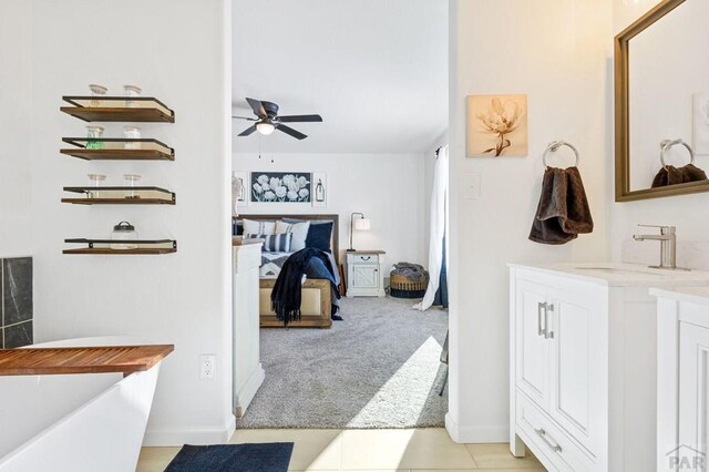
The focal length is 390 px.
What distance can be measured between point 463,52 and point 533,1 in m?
0.43

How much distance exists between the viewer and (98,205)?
1.89 m

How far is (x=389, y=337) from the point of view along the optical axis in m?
3.89

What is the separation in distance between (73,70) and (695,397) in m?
2.66

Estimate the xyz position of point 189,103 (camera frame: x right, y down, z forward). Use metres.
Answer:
(-0.81, -0.65, 1.91)

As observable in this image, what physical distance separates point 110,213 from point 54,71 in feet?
2.42

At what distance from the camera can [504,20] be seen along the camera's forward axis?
1.93 metres

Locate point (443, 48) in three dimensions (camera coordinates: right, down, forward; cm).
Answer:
(70, -148, 304)

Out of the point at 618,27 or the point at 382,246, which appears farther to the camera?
the point at 382,246

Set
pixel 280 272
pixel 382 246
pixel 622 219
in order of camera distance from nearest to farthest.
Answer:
pixel 622 219
pixel 280 272
pixel 382 246

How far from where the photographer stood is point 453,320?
2.00 m

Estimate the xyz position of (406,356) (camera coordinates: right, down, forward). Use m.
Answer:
(0.44, 1.02, 3.29)

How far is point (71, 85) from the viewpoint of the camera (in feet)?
6.21

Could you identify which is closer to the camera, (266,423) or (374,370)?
(266,423)

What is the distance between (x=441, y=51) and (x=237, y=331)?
2595mm

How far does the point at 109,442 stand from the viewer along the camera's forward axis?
1216mm

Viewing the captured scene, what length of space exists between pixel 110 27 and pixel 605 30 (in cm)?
244

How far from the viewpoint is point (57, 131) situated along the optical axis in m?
1.88

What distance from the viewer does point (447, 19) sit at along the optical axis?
263 centimetres

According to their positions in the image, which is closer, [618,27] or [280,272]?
[618,27]

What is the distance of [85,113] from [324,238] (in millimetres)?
4702

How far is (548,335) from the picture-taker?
4.99ft

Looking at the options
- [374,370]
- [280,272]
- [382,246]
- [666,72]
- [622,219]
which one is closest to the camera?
[666,72]
